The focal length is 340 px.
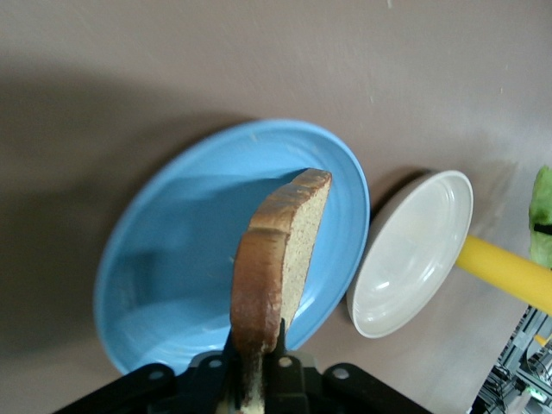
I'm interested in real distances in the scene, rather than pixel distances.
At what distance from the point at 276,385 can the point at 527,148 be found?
559mm

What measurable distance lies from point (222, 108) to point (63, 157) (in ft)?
0.270

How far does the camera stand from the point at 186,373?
0.119 m

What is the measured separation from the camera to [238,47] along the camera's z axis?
0.178 meters

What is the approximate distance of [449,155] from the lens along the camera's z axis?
0.361 meters

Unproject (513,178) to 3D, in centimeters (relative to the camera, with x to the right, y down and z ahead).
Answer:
(36.1, -5.0, 50.9)

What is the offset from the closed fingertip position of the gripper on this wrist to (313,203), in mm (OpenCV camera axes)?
(29, -66, 14)

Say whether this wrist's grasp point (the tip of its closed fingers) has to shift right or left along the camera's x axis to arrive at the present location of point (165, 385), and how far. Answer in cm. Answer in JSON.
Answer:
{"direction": "left", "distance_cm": 2.6}

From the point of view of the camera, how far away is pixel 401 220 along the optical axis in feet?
1.128

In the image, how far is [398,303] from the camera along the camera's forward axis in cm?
40.9

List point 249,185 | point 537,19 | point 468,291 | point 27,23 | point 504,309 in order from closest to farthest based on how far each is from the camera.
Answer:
1. point 27,23
2. point 249,185
3. point 537,19
4. point 468,291
5. point 504,309

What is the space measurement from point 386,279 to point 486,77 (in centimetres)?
23.8

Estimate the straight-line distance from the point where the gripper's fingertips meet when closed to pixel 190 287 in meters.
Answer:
0.067

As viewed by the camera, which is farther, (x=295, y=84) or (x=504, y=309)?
(x=504, y=309)

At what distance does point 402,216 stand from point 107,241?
0.274m

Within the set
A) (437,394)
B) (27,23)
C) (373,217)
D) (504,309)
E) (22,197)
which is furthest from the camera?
(504,309)

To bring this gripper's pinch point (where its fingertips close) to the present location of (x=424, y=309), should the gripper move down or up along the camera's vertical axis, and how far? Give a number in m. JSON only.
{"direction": "down", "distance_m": 0.089}

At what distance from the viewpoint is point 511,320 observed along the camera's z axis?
40.47 inches

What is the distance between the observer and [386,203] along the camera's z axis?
1.058 ft

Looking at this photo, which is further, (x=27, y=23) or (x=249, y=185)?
(x=249, y=185)

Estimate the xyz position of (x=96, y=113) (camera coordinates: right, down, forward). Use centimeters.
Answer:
(-8.3, -4.4, 15.2)

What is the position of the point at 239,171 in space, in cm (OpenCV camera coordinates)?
(-2.3, -2.3, 19.8)

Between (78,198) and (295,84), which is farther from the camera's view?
(295,84)

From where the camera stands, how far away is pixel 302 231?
173 millimetres

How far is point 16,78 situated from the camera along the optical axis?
131 millimetres

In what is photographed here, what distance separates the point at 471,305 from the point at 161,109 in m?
0.707
